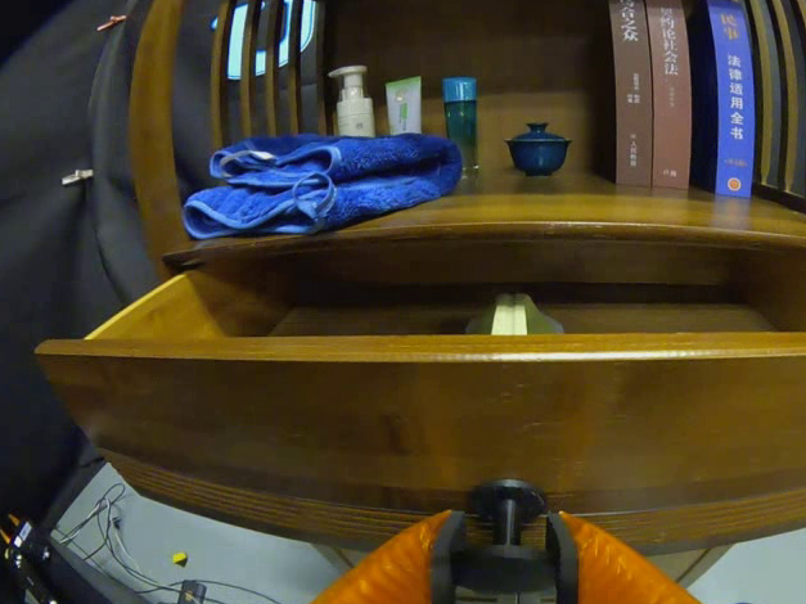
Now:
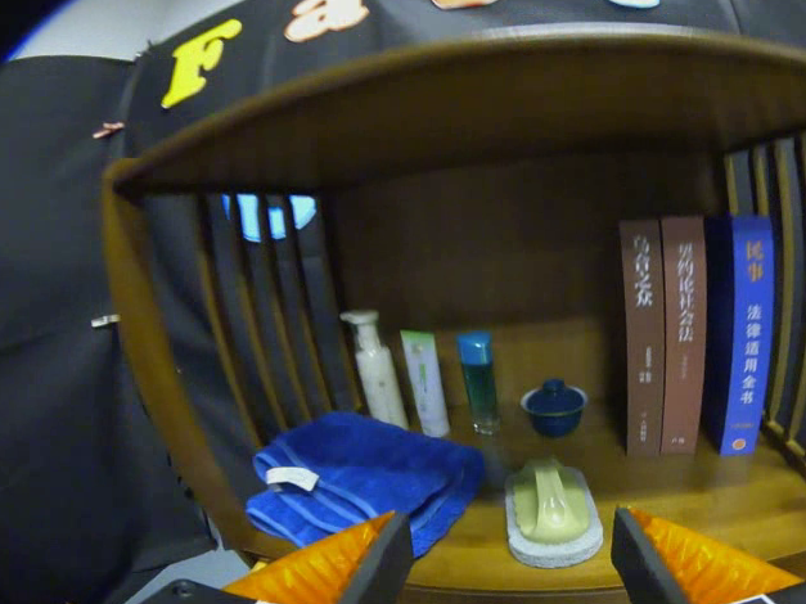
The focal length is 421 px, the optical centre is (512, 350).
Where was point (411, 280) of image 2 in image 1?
[404, 58]
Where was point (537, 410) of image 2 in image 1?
[519, 145]
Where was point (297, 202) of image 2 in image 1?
[307, 2]
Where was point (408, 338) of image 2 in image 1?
[392, 87]
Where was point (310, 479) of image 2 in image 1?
[265, 157]
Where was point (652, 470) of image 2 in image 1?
[644, 192]
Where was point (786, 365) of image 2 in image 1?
[770, 128]
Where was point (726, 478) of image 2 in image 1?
[726, 203]
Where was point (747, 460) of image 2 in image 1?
[744, 200]
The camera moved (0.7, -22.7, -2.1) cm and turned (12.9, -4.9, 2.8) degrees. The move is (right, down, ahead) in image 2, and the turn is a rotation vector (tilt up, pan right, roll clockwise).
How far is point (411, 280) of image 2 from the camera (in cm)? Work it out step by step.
Match in image 1: (404, 58)
Lens distortion: too large to triangulate
Estimated depth: about 54.6 cm
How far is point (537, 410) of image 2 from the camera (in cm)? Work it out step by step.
Match in image 1: (519, 145)
Lens distortion: too large to triangulate
Estimated depth: about 45.6 cm
